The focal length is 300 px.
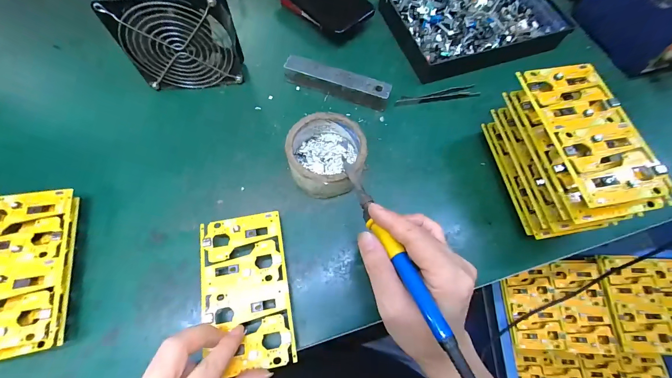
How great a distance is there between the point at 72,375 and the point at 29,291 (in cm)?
8.3

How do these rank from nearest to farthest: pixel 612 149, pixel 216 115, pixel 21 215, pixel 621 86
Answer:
1. pixel 612 149
2. pixel 21 215
3. pixel 216 115
4. pixel 621 86

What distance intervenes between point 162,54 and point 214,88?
6.7 centimetres

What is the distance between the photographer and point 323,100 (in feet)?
1.282

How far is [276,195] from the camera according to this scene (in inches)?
13.25

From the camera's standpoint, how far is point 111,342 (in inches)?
10.81

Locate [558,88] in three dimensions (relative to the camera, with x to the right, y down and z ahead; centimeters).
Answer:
(21.0, -9.5, 28.2)

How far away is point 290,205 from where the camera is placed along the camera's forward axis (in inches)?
13.06

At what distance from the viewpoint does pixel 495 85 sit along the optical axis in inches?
16.19

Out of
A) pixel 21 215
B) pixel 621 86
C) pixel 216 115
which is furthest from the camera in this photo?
pixel 621 86

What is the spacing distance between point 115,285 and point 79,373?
76mm

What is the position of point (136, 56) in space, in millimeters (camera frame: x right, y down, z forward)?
(-227, -151, 339)

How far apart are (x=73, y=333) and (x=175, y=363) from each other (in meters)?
0.149

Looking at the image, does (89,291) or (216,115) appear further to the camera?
(216,115)

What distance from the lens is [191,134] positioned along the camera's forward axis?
14.37 inches

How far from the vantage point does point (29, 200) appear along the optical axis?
0.958 feet

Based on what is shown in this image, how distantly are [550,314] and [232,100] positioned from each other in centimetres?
60.8

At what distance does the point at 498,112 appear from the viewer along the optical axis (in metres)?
0.332

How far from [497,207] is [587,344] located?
1.191 ft

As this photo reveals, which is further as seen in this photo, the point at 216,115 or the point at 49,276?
the point at 216,115

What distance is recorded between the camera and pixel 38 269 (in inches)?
10.63

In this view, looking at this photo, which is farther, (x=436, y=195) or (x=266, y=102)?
(x=266, y=102)

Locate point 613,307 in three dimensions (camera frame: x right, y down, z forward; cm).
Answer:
(45.7, 19.5, 49.0)
